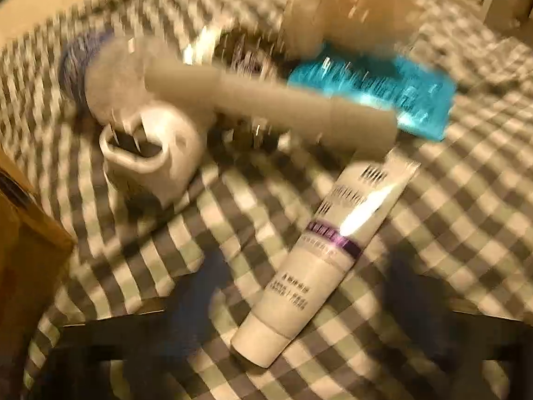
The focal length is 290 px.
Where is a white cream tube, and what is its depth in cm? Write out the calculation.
Position in the image: (325, 262)
Edge pixels: (298, 240), (347, 273)
Size in the image = √((347 − 298)² + (273 − 240)²) = 59 px
Real size ≈ 2.4 cm
Distance = focal length × real size / size in the image = 290 × 2.4 / 59 = 11.8 cm
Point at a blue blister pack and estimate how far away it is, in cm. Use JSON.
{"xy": [376, 86], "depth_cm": 15.7}
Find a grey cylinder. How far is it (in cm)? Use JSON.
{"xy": [269, 100], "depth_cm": 12.2}
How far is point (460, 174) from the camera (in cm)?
12.3
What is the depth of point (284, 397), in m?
0.092
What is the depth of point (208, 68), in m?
0.122
